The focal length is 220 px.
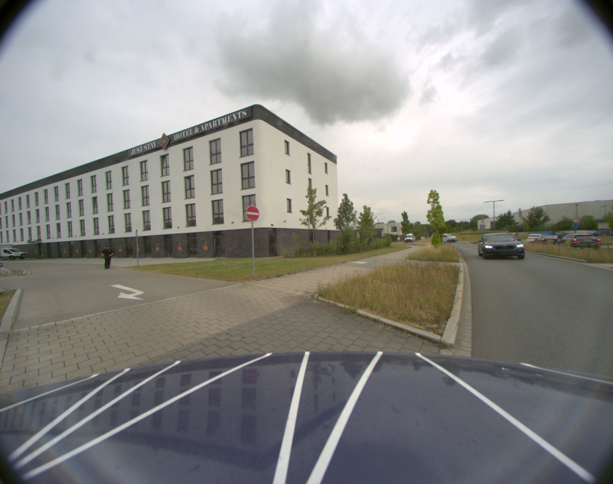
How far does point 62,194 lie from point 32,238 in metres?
16.4

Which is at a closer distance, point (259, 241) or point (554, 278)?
point (554, 278)

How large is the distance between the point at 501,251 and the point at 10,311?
2098 centimetres

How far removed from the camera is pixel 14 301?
273 inches

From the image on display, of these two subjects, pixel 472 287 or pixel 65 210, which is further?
pixel 65 210

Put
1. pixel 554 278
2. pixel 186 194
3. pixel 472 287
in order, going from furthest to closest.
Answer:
1. pixel 186 194
2. pixel 554 278
3. pixel 472 287

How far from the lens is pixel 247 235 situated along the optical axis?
21066mm

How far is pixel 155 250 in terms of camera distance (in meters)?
26.9

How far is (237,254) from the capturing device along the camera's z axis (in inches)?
852

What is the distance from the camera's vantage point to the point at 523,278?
796 centimetres

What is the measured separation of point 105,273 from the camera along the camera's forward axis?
1456 cm

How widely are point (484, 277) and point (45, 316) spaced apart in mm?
13595

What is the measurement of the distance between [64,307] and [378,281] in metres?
9.22

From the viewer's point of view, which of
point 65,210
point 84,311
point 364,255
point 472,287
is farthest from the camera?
point 65,210

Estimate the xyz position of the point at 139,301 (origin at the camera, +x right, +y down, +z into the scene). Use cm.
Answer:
(-468, 160, 600)

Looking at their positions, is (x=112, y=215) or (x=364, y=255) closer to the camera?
(x=364, y=255)

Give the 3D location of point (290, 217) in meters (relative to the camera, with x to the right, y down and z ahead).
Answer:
(-1.91, -2.97, 23.66)

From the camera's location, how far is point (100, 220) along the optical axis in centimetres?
3196

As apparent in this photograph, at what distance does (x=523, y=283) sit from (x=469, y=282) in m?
1.49

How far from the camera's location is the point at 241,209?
2132cm

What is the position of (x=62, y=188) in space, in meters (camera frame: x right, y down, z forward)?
(-41.63, -9.52, 36.53)

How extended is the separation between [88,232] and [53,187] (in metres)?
14.1

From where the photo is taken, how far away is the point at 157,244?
26713 millimetres
